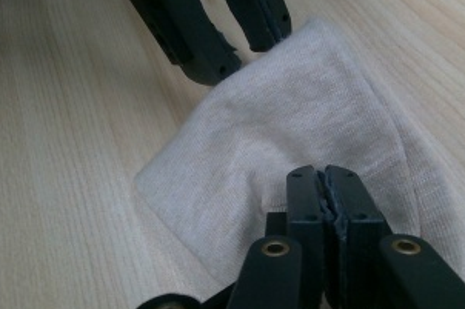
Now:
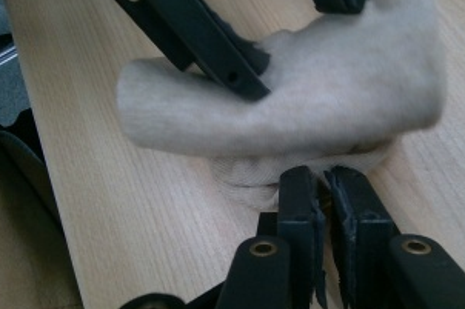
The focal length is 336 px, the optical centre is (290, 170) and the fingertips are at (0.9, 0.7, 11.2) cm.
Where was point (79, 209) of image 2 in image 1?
[8, 252]
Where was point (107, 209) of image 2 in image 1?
[39, 254]
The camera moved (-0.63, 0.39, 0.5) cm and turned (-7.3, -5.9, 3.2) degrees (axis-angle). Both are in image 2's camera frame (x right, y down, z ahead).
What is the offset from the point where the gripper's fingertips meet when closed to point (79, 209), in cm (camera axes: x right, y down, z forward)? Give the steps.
Same point in image 1: (8, 252)
Lens distortion: small
With the camera's turn undone = (8, 252) rotated by (7.3, 5.9, -3.2) degrees = (71, 217)
Parallax in x = 71 − 79 = -8 px, too small to triangulate
Estimated depth ≈ 13.2 cm
Right of the camera = (x − centre x) × depth ÷ focal length = (79 − 290) × 13.2 ÷ 336 = -8.3 cm
Down from the camera = (y − centre y) × depth ÷ focal length = (209 − 170) × 13.2 ÷ 336 = 1.5 cm
Offset = (right, down, depth) − fingertips = (-8.3, 1.5, 13.2) − (0.9, 0.7, 11.2) = (-9.2, 0.8, 2.0) cm
Between the fingers? no
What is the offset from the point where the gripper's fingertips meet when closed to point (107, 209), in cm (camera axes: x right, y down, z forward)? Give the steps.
Same point in image 1: (39, 254)
Lens distortion: small
With the camera's turn undone = (39, 254) rotated by (7.3, 5.9, -3.2) degrees = (98, 217)
Parallax in x = 98 − 107 = -9 px, too small to triangulate
Estimated depth ≈ 13.0 cm
Right of the camera = (x − centre x) × depth ÷ focal length = (107 − 290) × 13.0 ÷ 336 = -7.1 cm
Down from the camera = (y − centre y) × depth ÷ focal length = (209 − 170) × 13.0 ÷ 336 = 1.5 cm
Offset = (right, down, depth) − fingertips = (-7.1, 1.5, 13.0) − (0.9, 0.7, 11.2) = (-8.0, 0.8, 1.8) cm
Between the fingers? no
